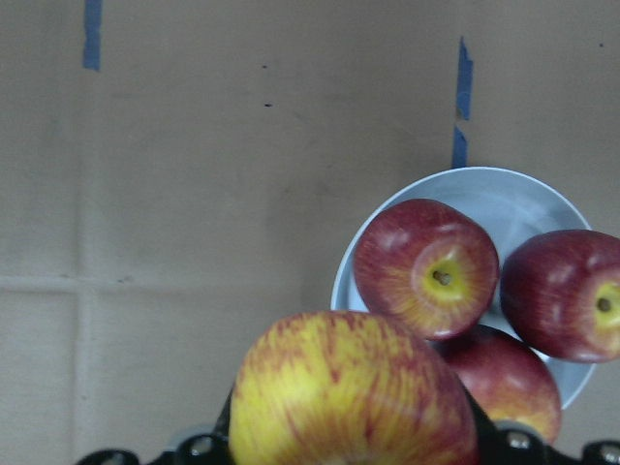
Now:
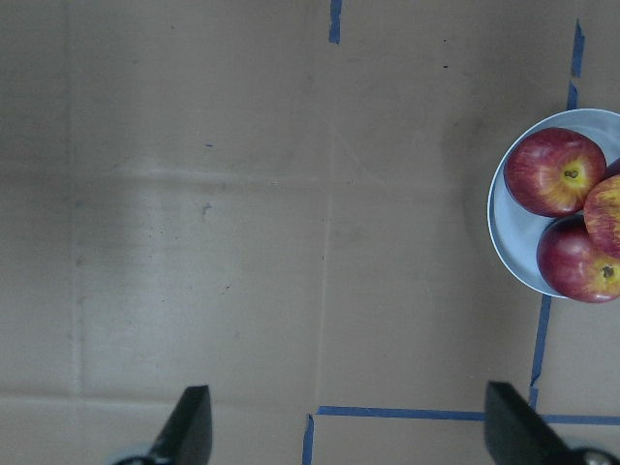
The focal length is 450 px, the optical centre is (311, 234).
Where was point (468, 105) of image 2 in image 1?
[304, 161]
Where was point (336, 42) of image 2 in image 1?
[95, 68]
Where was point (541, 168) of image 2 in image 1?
[389, 270]
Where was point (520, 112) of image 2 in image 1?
[384, 172]
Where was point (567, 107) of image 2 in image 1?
[452, 163]
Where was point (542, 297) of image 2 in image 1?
hidden
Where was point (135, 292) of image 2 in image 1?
out of view
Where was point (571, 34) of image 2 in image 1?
[452, 58]
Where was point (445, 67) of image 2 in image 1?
[267, 106]
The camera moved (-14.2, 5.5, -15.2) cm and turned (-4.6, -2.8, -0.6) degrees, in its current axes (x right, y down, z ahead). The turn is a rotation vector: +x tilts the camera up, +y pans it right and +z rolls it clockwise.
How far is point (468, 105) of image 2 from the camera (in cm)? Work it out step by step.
Same point in image 1: (304, 161)
Lens distortion: small
Corrected for the turn = (304, 161) rotated by (4.6, 2.8, 0.6) degrees = (327, 123)
Disparity in x = 327 - 468 = -141 px
Pixels from centre = 327 - 311 = 16 px
Depth = (focal length * move right - pixels from centre * move ahead) / disparity = (450 * (-14.2) - 16 * (-15.2)) / (-141) = (-6390 - (-243.2)) / (-141) = -6146.8 / (-141) = 43.6 cm
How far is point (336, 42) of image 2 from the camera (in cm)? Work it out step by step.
Same point in image 1: (95, 68)
Lens distortion: small
Corrected for the turn = (95, 68) rotated by (4.6, 2.8, 0.6) degrees = (117, 28)
Disparity in x = 117 - 336 = -219 px
Pixels from centre = 117 - 311 = -194 px
Depth = (focal length * move right - pixels from centre * move ahead) / disparity = (450 * (-14.2) - (-194) * (-15.2)) / (-219) = (-6390 - 2948.8) / (-219) = -9338.8 / (-219) = 42.6 cm
